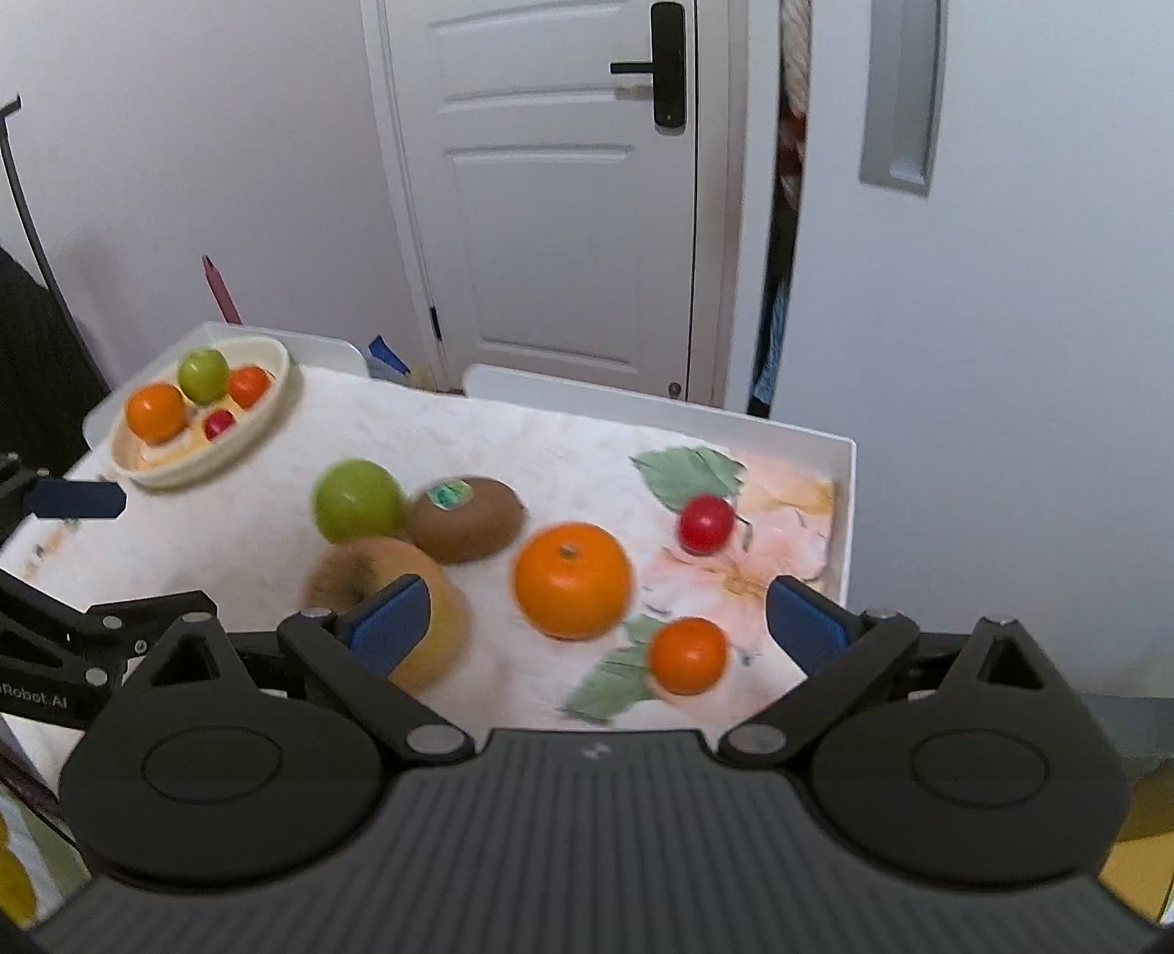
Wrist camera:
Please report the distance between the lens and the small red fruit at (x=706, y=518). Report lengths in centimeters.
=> around 28.9 centimeters
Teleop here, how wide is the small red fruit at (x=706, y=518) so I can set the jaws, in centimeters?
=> around 3.0 centimeters
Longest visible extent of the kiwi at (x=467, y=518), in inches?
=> around 2.6 inches
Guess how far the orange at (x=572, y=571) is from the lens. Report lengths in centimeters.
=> around 24.6 centimeters
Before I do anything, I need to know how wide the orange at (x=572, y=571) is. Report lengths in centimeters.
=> around 5.6 centimeters
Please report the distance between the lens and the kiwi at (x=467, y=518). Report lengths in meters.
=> around 0.284 meters
